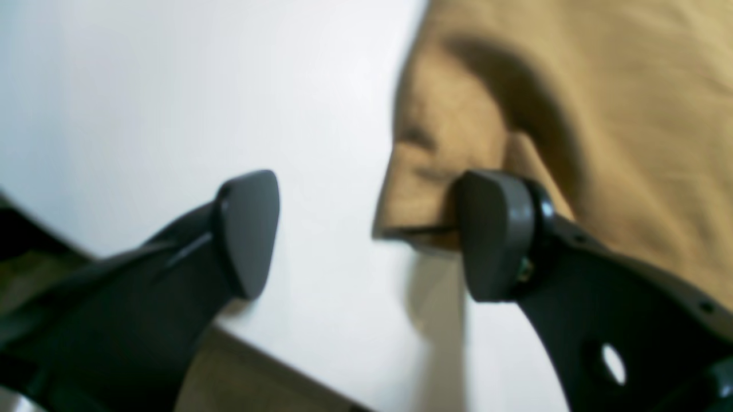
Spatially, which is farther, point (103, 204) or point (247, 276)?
point (103, 204)

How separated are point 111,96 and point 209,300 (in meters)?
0.097

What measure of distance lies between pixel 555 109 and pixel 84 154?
0.181 m

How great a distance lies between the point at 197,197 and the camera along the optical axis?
0.120 m

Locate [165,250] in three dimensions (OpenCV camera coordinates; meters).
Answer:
(-0.043, 0.009, 0.064)

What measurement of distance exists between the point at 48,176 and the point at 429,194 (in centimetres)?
14.7

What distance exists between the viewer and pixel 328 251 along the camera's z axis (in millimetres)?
121

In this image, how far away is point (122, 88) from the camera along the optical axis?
11.7cm

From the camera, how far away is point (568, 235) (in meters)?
0.073

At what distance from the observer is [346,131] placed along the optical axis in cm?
11.9

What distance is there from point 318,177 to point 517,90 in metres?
0.084

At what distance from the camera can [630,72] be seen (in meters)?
0.123

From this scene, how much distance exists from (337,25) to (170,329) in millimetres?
112

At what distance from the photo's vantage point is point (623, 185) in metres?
0.122

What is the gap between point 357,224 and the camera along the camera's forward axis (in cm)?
12.1

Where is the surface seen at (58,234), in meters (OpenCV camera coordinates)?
(-0.122, 0.010, 0.119)

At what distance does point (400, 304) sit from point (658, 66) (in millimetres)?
140

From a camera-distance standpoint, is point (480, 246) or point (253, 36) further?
point (253, 36)

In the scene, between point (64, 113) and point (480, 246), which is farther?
point (64, 113)

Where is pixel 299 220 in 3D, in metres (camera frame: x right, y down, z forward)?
(-0.028, 0.004, 0.120)

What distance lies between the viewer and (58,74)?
0.117 meters
